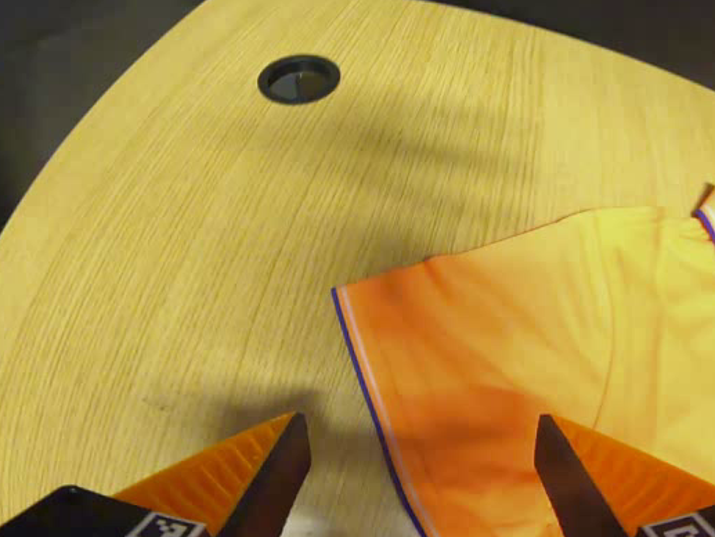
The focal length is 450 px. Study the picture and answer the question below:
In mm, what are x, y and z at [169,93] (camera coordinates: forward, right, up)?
(276, -140, 137)

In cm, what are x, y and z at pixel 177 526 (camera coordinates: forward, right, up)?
(7.6, -4.2, -6.4)

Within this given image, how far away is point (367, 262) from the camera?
0.725 ft

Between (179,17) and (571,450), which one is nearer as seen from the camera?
(571,450)

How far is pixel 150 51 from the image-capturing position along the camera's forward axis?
0.302m

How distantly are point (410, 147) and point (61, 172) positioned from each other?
0.776ft

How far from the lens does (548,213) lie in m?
0.233

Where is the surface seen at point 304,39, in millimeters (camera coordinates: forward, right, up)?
(301, -47, 199)

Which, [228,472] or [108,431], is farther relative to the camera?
[108,431]

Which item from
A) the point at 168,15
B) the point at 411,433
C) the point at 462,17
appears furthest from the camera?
the point at 168,15

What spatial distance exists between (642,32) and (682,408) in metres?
0.334

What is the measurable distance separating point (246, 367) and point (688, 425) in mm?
224

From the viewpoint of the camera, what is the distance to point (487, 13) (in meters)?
0.319

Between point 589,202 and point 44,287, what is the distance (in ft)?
1.080

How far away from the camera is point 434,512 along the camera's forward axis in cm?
16.4

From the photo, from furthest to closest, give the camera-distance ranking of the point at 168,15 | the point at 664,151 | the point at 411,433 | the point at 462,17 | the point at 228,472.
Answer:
the point at 168,15
the point at 462,17
the point at 664,151
the point at 411,433
the point at 228,472

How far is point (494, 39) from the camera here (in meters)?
0.304

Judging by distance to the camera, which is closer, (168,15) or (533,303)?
(533,303)

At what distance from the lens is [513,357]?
0.197 metres

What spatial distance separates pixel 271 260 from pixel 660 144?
11.15 inches

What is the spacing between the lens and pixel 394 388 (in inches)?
7.52

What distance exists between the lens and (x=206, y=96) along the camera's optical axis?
0.273 metres

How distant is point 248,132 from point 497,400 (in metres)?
0.222
